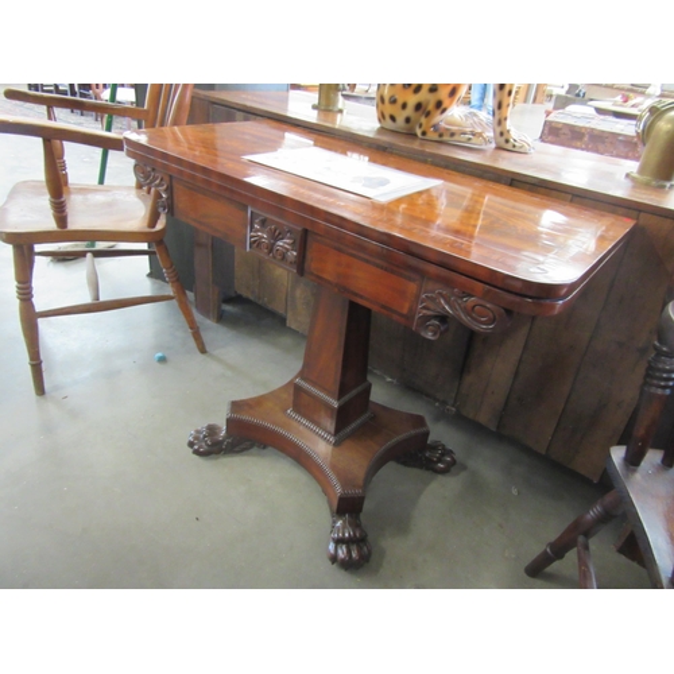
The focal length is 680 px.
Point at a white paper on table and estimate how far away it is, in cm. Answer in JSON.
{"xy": [345, 173], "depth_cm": 118.1}
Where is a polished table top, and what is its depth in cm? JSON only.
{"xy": [360, 278], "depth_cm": 103.9}
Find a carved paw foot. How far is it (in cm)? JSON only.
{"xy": [217, 441], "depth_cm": 148.2}
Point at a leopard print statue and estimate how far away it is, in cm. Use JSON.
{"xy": [448, 116], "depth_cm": 148.2}
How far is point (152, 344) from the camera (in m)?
1.834
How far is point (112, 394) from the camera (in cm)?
162.4
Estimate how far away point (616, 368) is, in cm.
134.2
